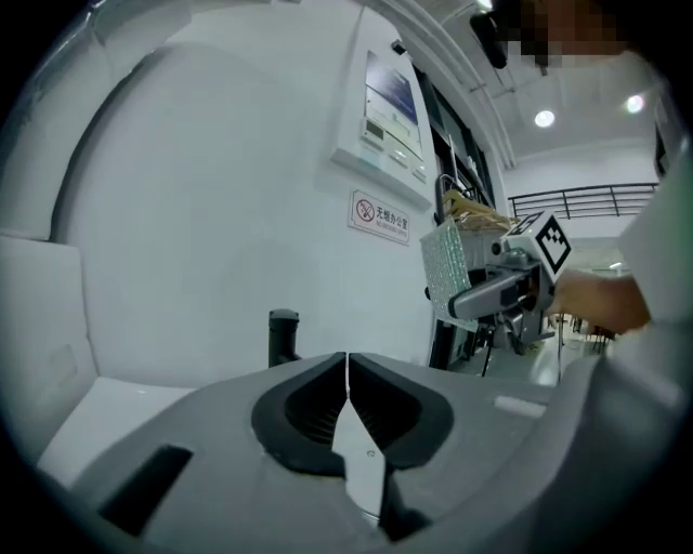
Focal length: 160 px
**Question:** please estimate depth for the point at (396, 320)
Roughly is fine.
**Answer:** approx. 50 cm

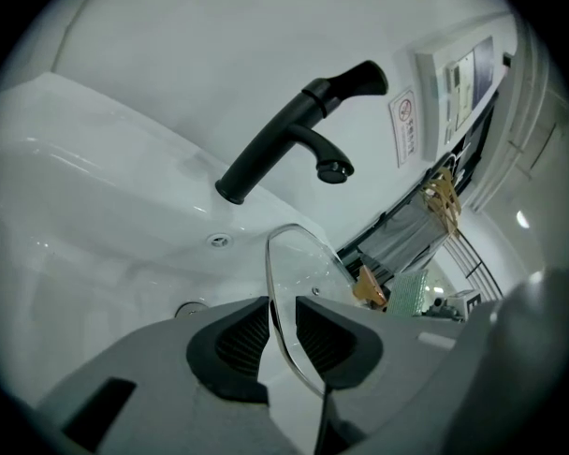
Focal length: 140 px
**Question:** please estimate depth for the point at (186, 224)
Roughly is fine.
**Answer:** approx. 13 cm

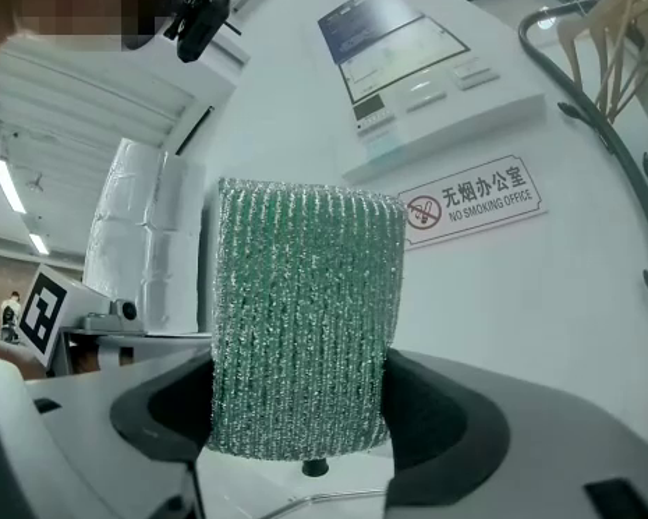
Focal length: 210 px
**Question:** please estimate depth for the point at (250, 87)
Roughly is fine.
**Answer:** approx. 88 cm

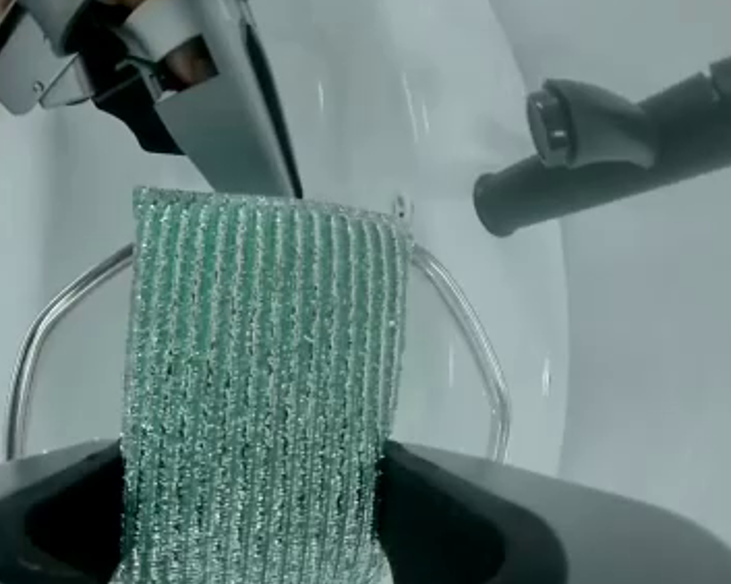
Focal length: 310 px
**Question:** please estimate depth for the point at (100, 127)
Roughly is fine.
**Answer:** approx. 13 cm

